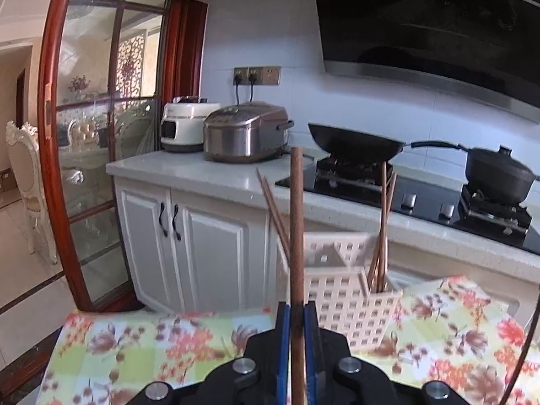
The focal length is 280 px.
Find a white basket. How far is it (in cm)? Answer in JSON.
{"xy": [348, 309], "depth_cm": 31.7}
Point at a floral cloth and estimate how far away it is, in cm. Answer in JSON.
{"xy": [447, 332], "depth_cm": 40.9}
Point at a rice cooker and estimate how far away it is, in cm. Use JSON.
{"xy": [182, 135], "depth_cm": 104.8}
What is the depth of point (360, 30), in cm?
74.5
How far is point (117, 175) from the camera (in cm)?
93.3
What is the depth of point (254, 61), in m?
1.12
